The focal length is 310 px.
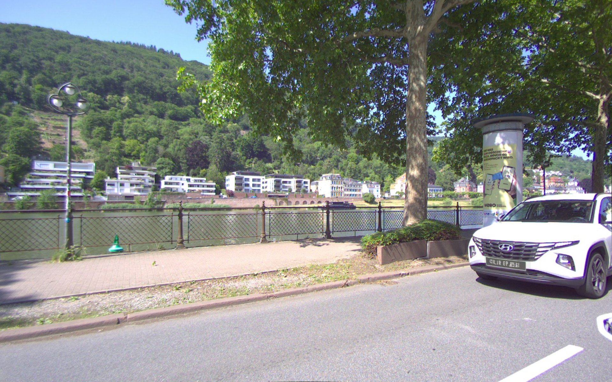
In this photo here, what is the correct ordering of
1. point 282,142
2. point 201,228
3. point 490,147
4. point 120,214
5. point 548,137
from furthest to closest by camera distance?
1. point 548,137
2. point 490,147
3. point 282,142
4. point 201,228
5. point 120,214

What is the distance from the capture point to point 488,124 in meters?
11.0

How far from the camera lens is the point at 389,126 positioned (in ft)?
57.4

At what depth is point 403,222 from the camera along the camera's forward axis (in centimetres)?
902

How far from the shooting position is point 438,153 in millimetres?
22249

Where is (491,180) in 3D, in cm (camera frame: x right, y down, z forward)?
(640, -44, 1095)

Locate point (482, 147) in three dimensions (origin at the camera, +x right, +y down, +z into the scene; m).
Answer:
(6.29, -1.58, 11.34)

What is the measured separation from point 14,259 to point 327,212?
8529mm

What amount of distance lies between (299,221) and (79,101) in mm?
6770

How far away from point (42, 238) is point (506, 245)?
33.0 feet

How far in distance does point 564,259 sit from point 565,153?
89.0 ft

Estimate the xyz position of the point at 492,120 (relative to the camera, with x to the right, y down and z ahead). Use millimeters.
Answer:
(6685, -2527, 11357)

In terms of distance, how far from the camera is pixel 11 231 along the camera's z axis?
702 centimetres

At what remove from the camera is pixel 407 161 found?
8.98 m

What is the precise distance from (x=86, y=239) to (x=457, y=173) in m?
22.7

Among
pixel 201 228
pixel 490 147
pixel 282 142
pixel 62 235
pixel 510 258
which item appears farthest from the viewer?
pixel 490 147

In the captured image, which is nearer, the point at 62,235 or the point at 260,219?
the point at 62,235

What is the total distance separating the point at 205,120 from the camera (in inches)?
332

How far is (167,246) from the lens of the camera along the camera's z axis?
28.7ft

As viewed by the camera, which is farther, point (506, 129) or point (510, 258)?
point (506, 129)

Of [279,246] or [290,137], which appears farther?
[290,137]

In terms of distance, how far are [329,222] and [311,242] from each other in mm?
1656

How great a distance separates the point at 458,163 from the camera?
2293 centimetres
